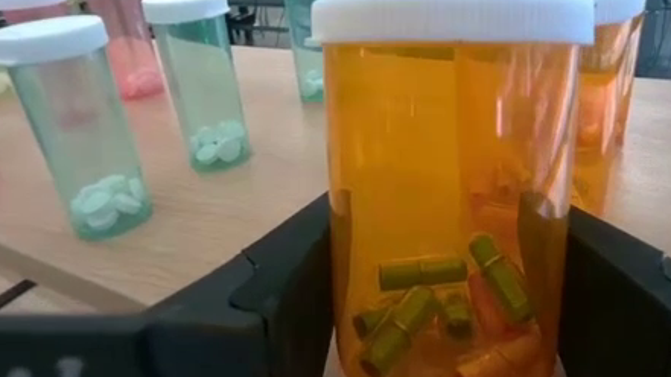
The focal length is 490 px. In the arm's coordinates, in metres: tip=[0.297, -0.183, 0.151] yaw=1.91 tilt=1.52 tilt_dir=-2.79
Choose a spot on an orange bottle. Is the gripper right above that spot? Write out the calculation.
Orange bottle: at (452, 195)
Going straight down, the gripper lands at: (448, 293)
Error right in the image ≈ 0.000 m
Error up in the image ≈ -0.029 m (as if seen from straight overhead; perspective puts the point's pixel above the landing spot)
Image right, in the arm's axes = (cos(yaw), sin(yaw)) = (cos(1.91), sin(1.91)) = (-0.333, 0.943)
Image up, in the arm's axes = (-sin(yaw), cos(yaw)) = (-0.943, -0.333)
Move = error right × image right + error up × image up = 0.000 × (-0.333, 0.943) + (-0.029) × (-0.943, -0.333) = (0.027, 0.010) m
Target = tip + move = (0.297, -0.183) + (0.027, 0.010) = (0.324, -0.173) m
Length of the move = √(0.027² + 0.010²) = 0.029 m
Lined up (within 0.02 m)? 0.029 ≥ 0.02, so no
